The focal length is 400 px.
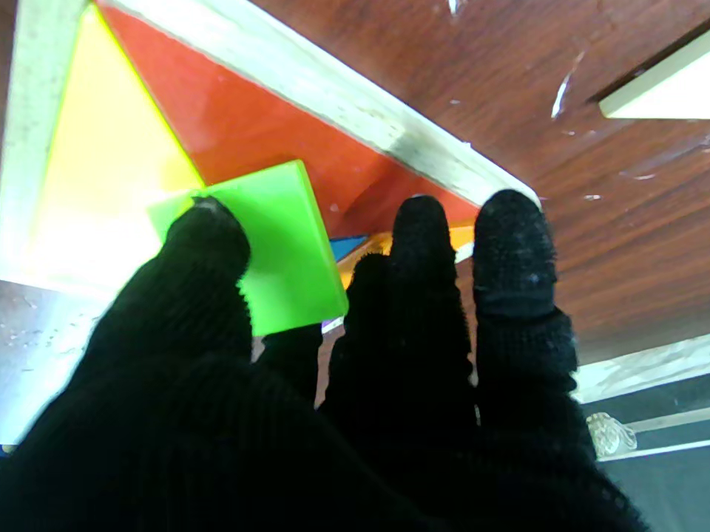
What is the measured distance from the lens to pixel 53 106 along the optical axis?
0.305 ft

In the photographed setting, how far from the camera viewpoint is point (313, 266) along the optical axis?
0.389 feet

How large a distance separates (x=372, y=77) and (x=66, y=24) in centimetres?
7.0

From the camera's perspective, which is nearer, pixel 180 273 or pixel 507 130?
pixel 180 273

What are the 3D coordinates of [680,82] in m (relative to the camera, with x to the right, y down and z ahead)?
(0.086, -0.049, 0.109)

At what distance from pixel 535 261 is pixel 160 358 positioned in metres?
0.081

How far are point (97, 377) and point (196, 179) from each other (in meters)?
0.071

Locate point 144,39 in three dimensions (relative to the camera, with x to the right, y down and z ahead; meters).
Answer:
(-0.045, -0.048, 0.083)

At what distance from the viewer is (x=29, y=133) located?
10.0 cm

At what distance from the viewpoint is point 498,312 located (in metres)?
0.103

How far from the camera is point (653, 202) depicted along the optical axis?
15.9 cm

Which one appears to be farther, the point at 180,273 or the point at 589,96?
the point at 589,96

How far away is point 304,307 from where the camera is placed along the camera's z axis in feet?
0.408

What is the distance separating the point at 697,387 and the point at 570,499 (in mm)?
403

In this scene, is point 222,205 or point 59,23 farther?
point 222,205

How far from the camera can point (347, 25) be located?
0.095 m

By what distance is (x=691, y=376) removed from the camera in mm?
370

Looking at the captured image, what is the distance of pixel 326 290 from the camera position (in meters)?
0.122

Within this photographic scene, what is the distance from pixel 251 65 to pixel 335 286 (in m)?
0.063

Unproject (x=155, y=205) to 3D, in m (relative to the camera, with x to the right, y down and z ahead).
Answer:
(-0.059, -0.018, 0.117)

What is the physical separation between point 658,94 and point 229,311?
0.409 feet
